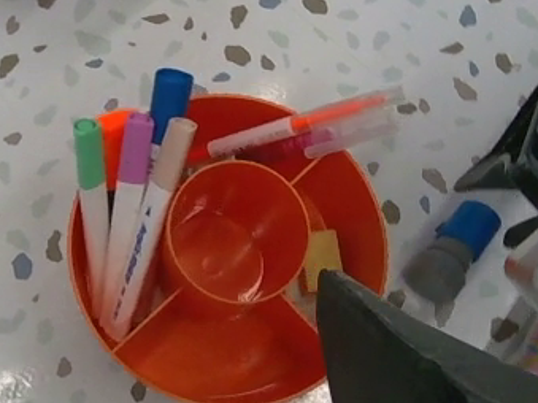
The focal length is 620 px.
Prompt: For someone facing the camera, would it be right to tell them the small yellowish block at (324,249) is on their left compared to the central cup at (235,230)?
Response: yes

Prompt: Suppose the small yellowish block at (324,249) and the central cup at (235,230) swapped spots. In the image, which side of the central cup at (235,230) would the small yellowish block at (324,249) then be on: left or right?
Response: left

